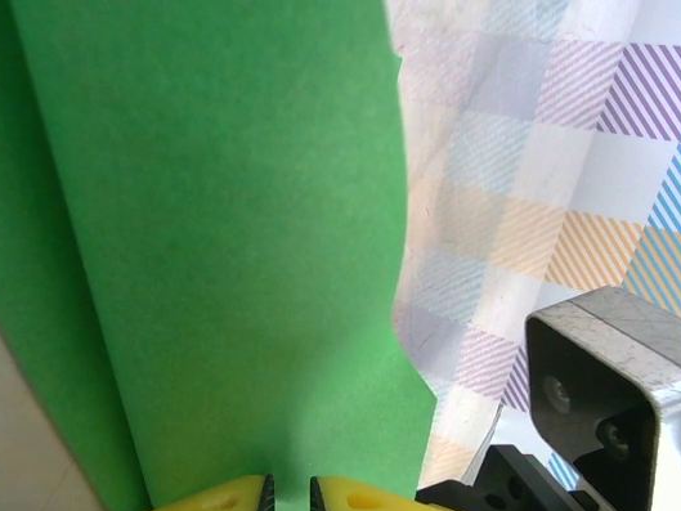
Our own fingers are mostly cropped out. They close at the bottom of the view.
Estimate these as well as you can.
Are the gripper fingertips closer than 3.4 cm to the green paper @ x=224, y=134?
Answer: No
